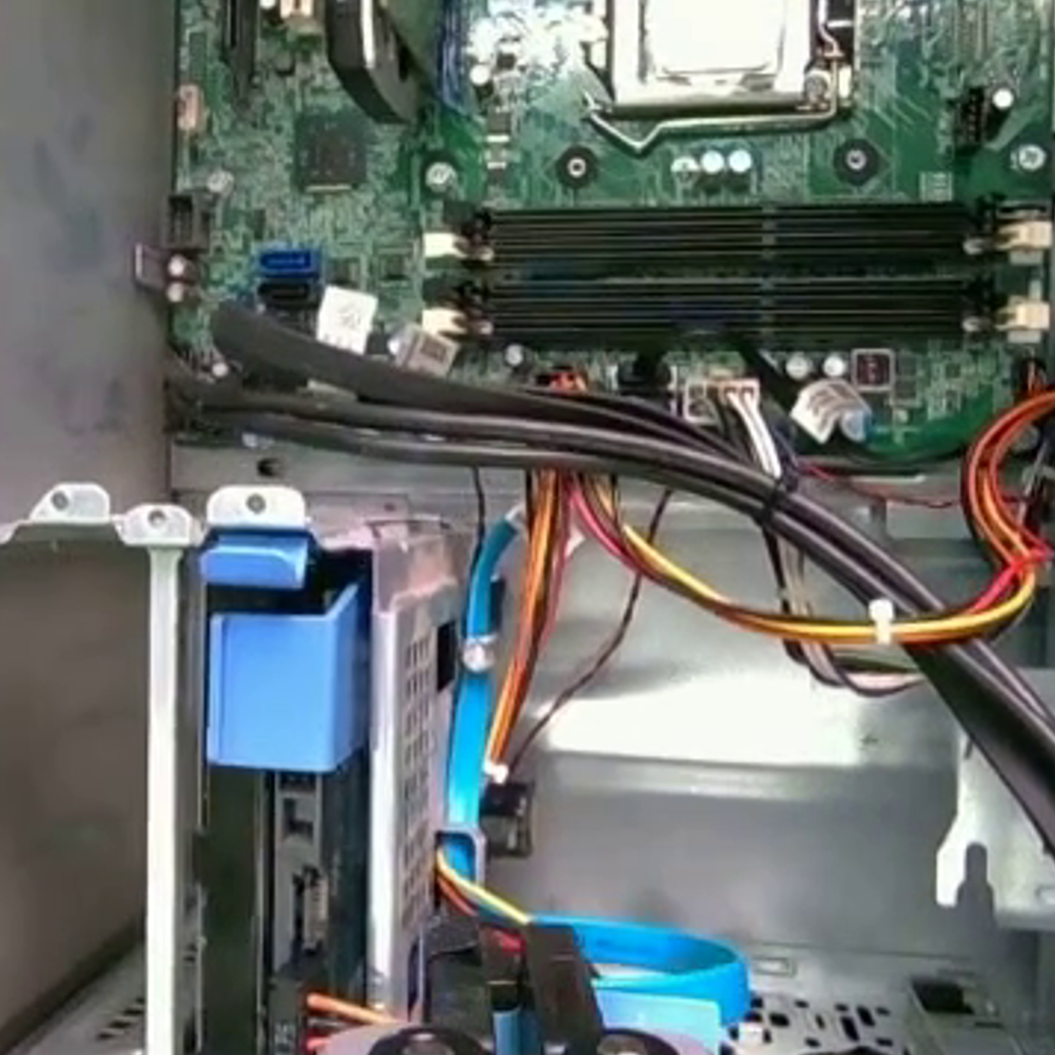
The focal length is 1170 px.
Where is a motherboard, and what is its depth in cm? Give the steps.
Position in the image: (645, 90)
Edges: (178, 106), (1052, 119)
Size in pixels = sqrt((1052 - 178)**2 + (119 - 106)**2) = 874 px
True size ~ 24.1 cm
Distance from the camera = focal length * true size / size in pixels = 1170 * 24.1 / 874 = 32.3 cm
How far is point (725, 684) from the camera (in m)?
0.34
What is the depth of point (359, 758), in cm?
20.7
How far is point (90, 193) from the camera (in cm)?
30.5
